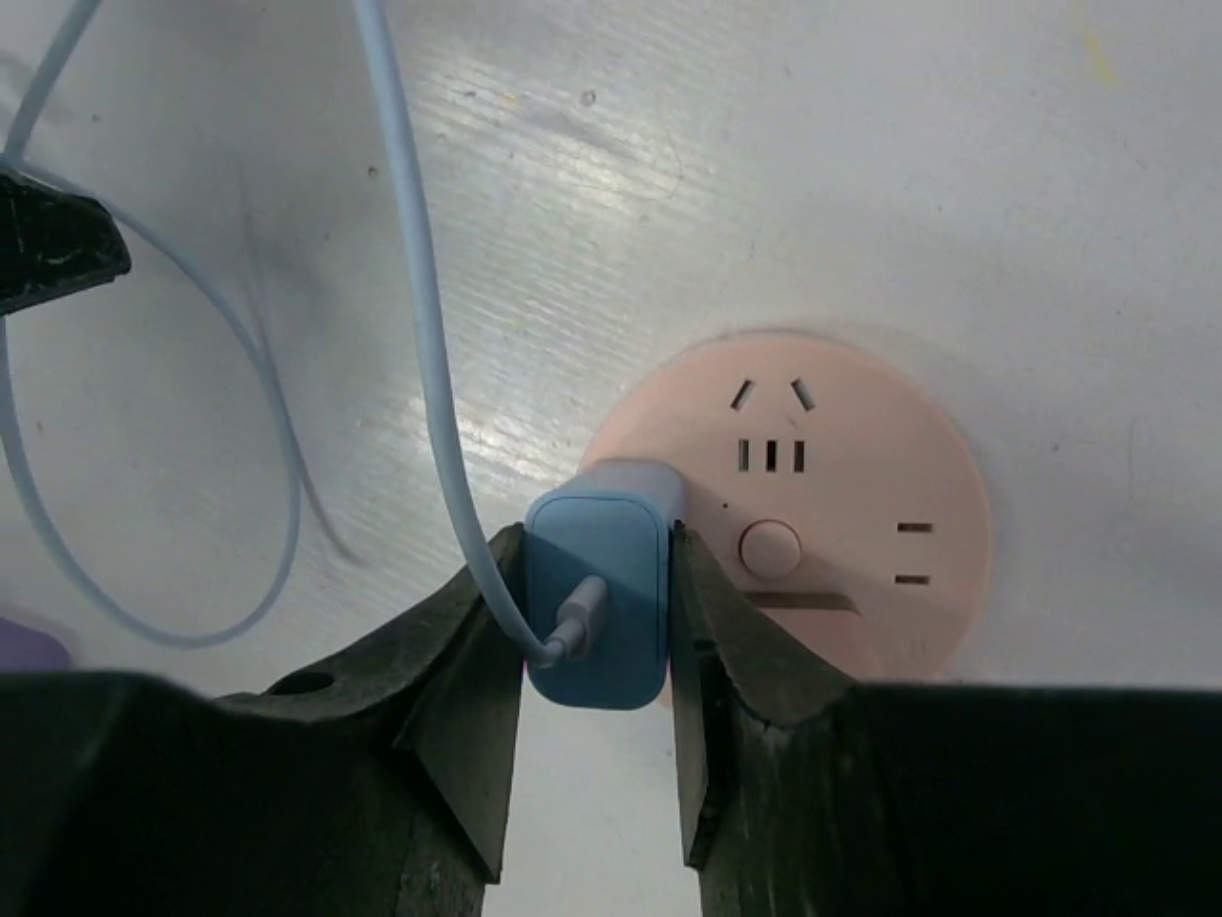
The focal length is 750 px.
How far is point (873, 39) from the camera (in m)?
0.17
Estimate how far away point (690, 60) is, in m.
0.17
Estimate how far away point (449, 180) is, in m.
0.19
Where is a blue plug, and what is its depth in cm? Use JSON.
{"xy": [600, 526], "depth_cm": 12.9}
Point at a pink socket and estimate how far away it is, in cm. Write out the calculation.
Location: (837, 501)
Edges: (673, 363), (978, 612)
Apparent size = √((978 - 673)² + (612 - 363)²) = 394 px
True size ≈ 8.9 cm
Depth = focal length × true size / apparent size = 750 × 8.9 / 394 = 16.9 cm
